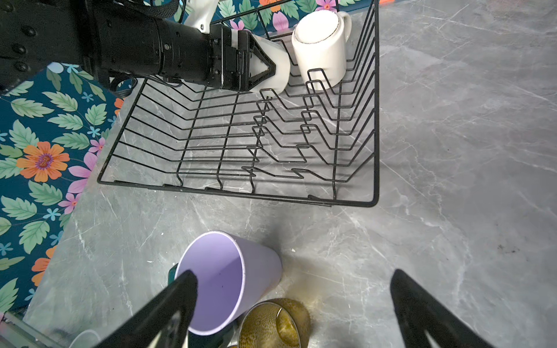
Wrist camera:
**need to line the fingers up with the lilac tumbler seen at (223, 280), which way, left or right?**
Left, as far as I can tell.

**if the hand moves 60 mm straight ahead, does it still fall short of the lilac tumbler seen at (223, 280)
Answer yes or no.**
yes

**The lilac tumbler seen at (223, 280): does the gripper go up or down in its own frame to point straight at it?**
It's down in the gripper's frame.

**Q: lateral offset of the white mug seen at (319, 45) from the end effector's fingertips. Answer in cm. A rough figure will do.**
It comes to 4 cm right.

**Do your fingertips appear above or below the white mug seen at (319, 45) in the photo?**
The fingertips appear below the white mug seen at (319, 45) in the photo.

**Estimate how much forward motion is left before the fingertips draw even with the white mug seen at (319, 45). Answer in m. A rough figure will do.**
That'd be 0.27 m.

